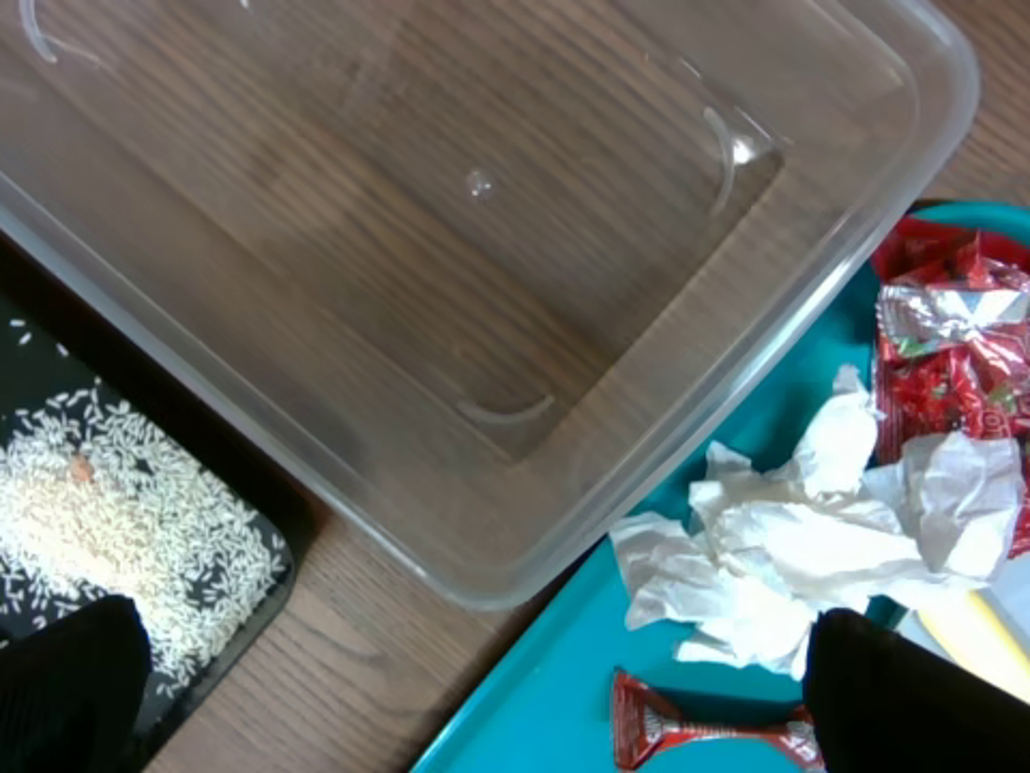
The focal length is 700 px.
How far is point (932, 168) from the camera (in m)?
0.159
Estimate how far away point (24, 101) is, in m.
0.286
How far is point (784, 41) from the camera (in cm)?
24.5
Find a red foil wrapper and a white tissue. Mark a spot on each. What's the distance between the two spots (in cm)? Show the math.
Red foil wrapper: at (651, 726), depth ≈ 26.8 cm
White tissue: at (822, 535), depth ≈ 22.6 cm
Offset across the image ≈ 9.4 cm
Depth offset = 26.8 − 22.6 = 4.2 cm
Total distance = √(offset across the image² + depth offset²) = √(9.4² + 4.2²) = 10.3 cm
